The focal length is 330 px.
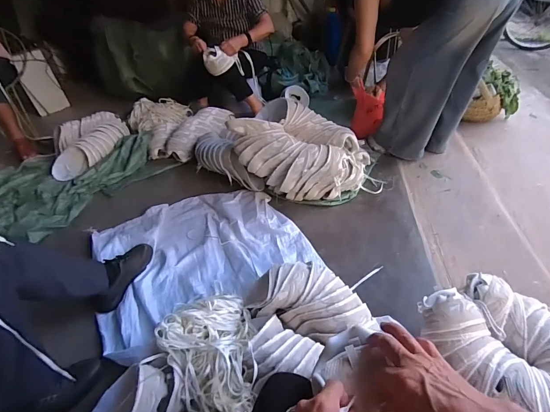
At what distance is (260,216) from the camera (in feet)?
4.742

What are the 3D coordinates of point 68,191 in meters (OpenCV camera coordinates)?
(-1.132, -0.080, 1.955)

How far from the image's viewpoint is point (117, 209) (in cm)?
183.0

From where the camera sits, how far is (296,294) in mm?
960

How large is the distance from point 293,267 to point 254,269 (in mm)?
236

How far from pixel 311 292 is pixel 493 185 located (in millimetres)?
1220

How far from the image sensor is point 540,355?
76.0 cm

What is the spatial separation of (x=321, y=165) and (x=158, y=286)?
0.763 metres

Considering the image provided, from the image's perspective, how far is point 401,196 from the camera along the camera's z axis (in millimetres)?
1456

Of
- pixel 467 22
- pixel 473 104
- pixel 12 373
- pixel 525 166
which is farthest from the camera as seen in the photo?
pixel 473 104

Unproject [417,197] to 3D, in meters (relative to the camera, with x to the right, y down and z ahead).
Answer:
(0.655, -0.039, 1.478)

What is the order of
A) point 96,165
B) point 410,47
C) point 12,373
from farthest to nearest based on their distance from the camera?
point 96,165, point 410,47, point 12,373

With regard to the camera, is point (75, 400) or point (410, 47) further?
point (410, 47)

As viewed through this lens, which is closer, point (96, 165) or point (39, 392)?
point (39, 392)

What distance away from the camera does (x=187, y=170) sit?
1826mm

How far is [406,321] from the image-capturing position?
3.285 feet

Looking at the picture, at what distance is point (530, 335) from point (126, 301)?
48.52 inches

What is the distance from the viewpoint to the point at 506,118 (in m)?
1.894

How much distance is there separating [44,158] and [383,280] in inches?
93.69

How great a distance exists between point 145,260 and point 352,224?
2.763 ft

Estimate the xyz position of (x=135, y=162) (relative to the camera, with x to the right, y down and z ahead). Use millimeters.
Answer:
(-784, -250, 1971)

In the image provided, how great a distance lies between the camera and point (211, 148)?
1.713 m

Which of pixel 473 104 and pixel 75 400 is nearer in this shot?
pixel 75 400
